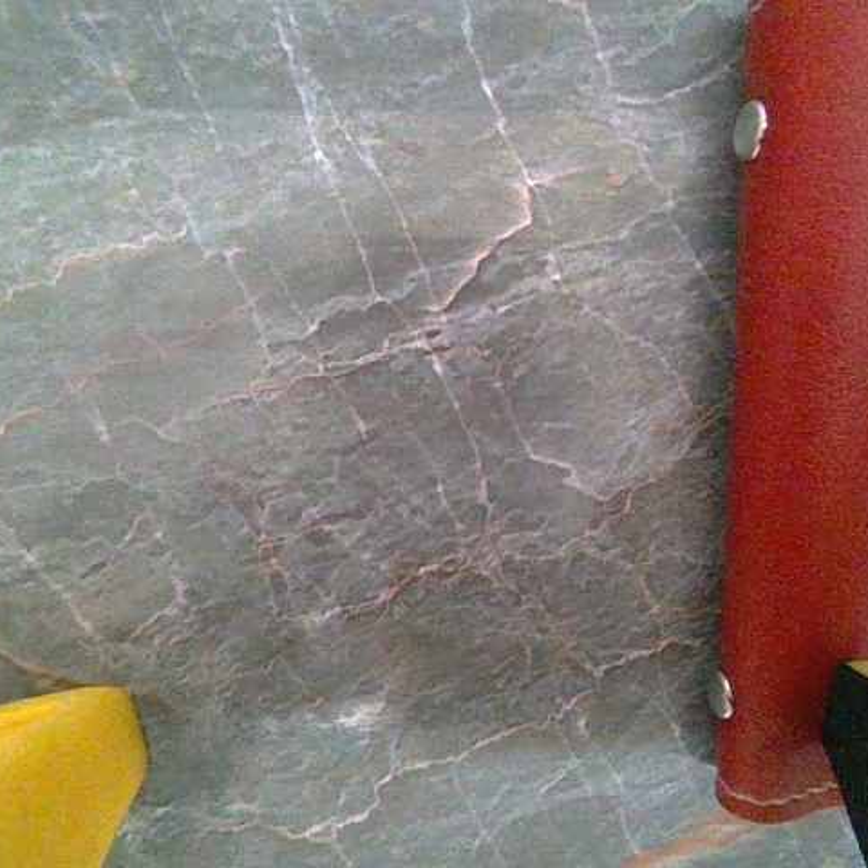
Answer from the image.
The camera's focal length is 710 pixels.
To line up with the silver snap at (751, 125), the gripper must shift right.
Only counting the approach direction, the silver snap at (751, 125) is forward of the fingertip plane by 2 cm.
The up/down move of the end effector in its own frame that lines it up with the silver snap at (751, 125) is 7 cm up.
